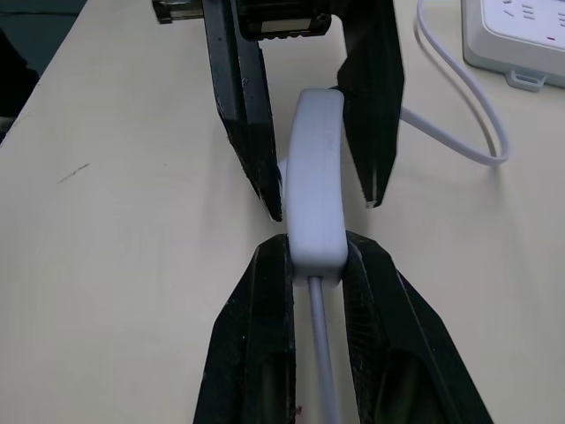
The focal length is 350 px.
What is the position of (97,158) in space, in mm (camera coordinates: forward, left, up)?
(183, 95, 28)

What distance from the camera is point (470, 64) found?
249mm

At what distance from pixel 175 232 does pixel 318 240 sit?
0.105 meters

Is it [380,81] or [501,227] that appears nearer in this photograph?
[380,81]

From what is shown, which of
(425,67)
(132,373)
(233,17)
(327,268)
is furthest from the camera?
(425,67)

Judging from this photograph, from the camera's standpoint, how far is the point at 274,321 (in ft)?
0.211

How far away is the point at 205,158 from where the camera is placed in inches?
7.44

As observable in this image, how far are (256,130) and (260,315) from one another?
2.34 inches

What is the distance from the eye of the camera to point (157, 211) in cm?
17.2

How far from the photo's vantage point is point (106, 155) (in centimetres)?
18.5

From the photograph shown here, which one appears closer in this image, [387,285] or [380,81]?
[387,285]

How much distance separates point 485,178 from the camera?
0.202 meters

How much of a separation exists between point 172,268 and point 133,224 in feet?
0.098

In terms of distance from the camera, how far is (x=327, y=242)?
0.266 feet

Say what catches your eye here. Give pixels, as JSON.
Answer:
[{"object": "cord", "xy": [321, 354]}]

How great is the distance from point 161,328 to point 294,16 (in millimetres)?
133

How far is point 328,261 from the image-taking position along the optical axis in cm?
8.1

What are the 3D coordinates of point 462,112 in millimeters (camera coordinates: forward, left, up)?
(224, -120, 64)
